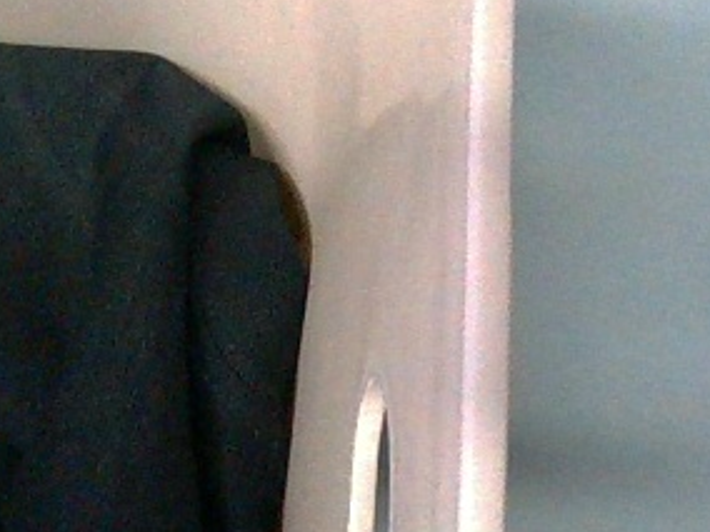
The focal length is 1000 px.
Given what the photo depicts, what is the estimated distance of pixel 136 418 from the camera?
185 mm

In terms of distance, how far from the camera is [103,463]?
18.3cm

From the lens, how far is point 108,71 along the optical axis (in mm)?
208

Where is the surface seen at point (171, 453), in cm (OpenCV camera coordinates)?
(-3.5, 3.6, 18.5)

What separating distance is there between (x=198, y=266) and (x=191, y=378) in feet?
0.075

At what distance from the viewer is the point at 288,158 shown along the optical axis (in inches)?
7.90

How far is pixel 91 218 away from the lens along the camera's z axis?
206 mm

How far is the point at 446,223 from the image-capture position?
0.078 metres

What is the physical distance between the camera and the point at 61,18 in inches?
8.23

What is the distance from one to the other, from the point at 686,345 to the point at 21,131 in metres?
0.218

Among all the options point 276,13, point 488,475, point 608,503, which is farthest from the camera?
point 608,503

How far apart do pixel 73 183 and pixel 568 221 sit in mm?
176

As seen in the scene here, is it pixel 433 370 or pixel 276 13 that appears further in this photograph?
pixel 276 13

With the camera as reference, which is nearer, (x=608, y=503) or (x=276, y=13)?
(x=276, y=13)

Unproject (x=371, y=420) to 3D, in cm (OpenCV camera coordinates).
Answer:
(0.2, 1.6, 10.3)

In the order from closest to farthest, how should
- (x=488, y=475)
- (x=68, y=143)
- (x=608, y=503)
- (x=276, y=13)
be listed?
(x=488, y=475)
(x=276, y=13)
(x=68, y=143)
(x=608, y=503)

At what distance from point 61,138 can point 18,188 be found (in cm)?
1.4

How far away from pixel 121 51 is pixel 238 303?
6.0 centimetres

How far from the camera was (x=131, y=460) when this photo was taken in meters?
0.183

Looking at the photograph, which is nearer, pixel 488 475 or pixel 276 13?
pixel 488 475

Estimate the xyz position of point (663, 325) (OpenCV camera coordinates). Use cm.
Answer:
(9.9, 2.0, 32.6)

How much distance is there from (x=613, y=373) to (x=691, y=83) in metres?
0.101

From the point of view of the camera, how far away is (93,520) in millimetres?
179
